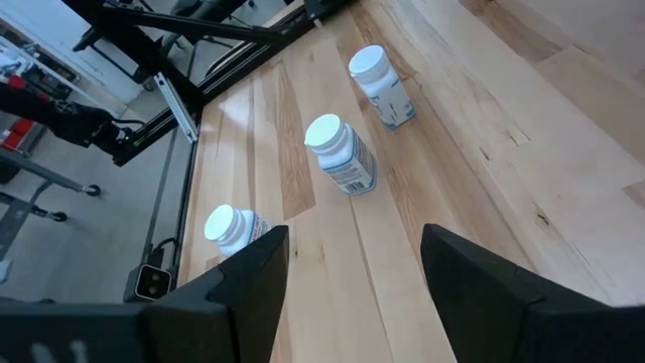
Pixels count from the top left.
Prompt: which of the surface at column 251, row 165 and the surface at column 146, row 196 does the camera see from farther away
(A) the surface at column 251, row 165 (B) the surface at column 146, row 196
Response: (B)

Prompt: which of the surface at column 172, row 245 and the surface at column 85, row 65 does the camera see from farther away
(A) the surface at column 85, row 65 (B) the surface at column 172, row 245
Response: (A)

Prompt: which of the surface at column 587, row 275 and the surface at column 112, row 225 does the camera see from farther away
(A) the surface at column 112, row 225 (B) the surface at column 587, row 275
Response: (A)

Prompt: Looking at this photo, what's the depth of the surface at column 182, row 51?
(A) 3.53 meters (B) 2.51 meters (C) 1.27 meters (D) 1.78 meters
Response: (A)

